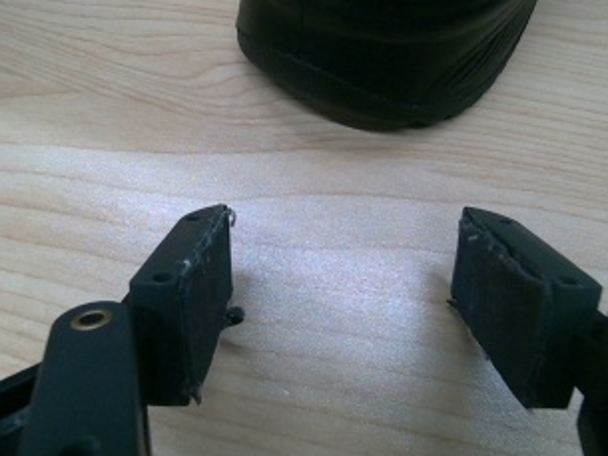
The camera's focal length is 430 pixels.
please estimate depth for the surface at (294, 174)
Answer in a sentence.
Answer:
Along the camera's viewing axis, the surface at (294, 174) is 12.5 cm out.
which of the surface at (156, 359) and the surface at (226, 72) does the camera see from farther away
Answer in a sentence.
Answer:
Given the surface at (156, 359) and the surface at (226, 72), the farther one from the lens is the surface at (226, 72).
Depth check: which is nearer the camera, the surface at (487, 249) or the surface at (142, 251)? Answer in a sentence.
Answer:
For the surface at (487, 249) versus the surface at (142, 251), closer to the camera is the surface at (487, 249).
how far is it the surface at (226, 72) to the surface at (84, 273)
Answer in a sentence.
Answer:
The distance from the surface at (226, 72) to the surface at (84, 273) is 7.9 cm.
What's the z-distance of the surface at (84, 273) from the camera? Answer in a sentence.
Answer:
The surface at (84, 273) appears at a camera distance of 11.1 cm.
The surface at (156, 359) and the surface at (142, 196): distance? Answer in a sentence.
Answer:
The surface at (156, 359) and the surface at (142, 196) are 6.6 cm apart.
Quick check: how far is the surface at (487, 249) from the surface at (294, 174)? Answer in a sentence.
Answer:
From the surface at (487, 249) to the surface at (294, 174) it is 6.2 cm.
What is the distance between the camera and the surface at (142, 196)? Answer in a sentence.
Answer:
The surface at (142, 196) lies at roughly 12.2 cm from the camera.
